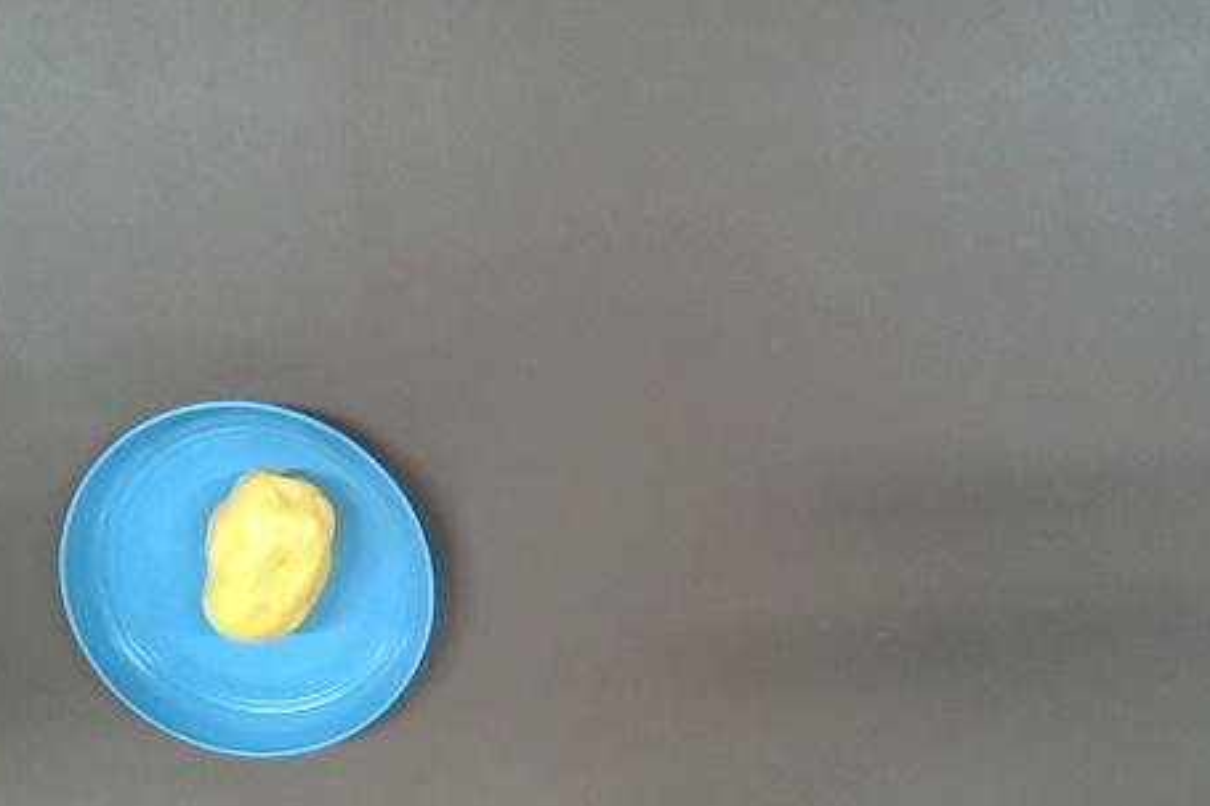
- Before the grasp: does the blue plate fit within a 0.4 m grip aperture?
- yes
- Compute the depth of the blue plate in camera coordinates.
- 0.574 m
